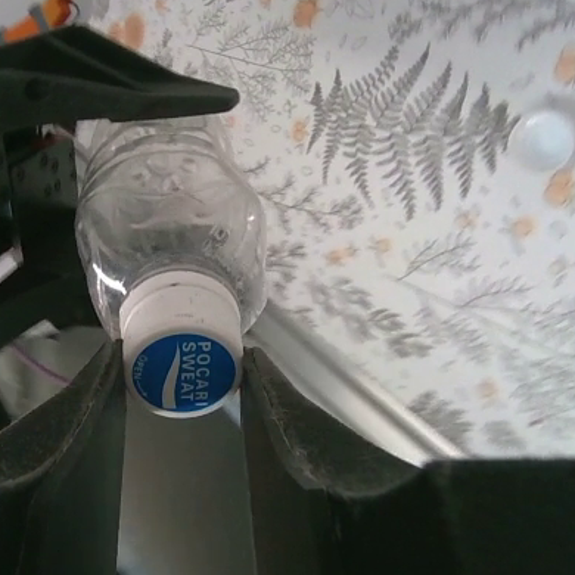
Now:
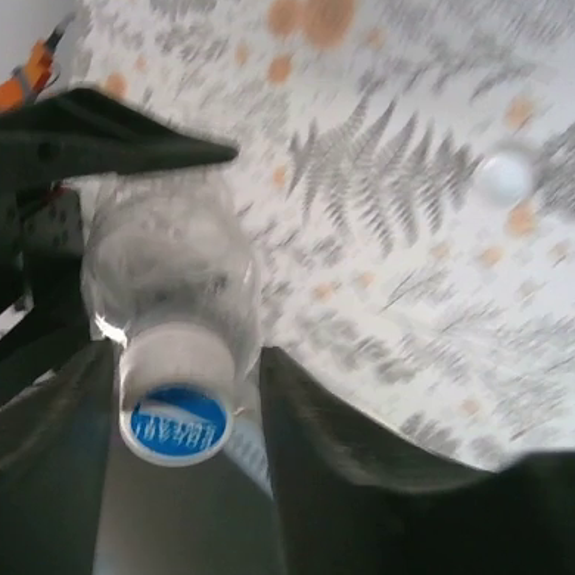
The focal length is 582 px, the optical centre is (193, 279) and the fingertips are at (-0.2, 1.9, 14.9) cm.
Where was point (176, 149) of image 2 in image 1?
[175, 93]
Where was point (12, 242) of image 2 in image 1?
[0, 190]
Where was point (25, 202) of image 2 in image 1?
[14, 148]
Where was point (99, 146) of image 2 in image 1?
[91, 88]
